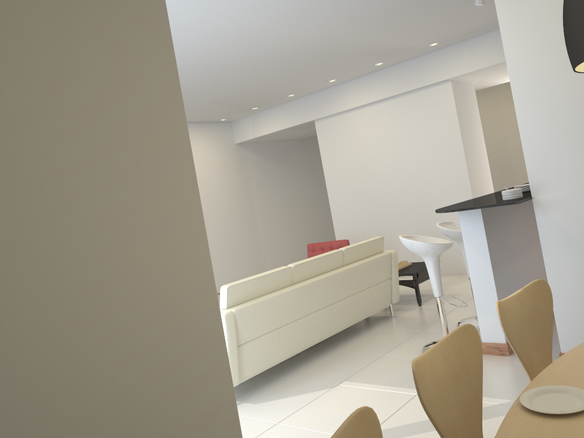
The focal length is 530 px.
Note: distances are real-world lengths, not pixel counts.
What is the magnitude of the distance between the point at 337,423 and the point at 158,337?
2.07 metres

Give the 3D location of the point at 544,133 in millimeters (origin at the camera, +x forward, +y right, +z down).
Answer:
(3606, 1740, -588)

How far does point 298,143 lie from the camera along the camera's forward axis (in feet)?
38.0

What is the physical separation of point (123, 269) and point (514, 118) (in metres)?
9.88

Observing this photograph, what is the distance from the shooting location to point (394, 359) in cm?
457

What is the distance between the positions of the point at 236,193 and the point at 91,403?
849cm

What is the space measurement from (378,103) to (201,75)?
2968mm

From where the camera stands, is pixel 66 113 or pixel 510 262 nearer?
pixel 66 113

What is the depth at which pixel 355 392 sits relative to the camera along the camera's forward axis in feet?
13.1

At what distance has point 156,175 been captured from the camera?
1895 mm

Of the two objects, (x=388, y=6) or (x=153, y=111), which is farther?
(x=388, y=6)

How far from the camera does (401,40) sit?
6.42 m

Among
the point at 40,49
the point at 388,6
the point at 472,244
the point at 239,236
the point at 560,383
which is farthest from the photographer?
the point at 239,236

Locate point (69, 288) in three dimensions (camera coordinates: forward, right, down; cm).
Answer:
(162, -68, 21)

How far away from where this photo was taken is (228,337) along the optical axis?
4.05 m

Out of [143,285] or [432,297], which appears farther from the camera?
[432,297]

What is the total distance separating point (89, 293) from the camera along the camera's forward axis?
5.48 feet

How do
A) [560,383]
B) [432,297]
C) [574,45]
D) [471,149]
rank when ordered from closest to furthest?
[574,45]
[560,383]
[432,297]
[471,149]

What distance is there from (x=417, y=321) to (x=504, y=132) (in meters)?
6.12

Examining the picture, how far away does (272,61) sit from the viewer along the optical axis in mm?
6365

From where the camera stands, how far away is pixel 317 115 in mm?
8797

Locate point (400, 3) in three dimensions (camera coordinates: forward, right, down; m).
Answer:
(5.07, 1.07, -2.11)

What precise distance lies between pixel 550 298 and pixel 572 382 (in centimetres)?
85
